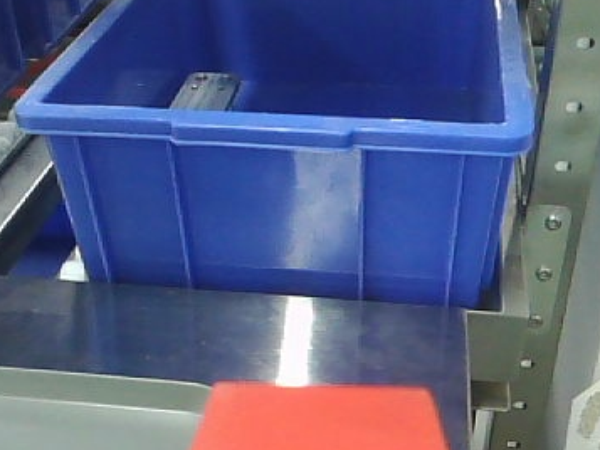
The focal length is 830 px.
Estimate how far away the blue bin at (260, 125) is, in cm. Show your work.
Real size ≈ 33.3 cm
Opposite edges: (22, 125), (531, 125)
Size in the image = 531 − 22 = 509 px
Depth = focal length × real size ÷ size in the image = 830 × 33.3 ÷ 509 = 54.3 cm
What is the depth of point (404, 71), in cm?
93.1
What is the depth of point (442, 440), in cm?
11.4
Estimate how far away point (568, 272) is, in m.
0.728
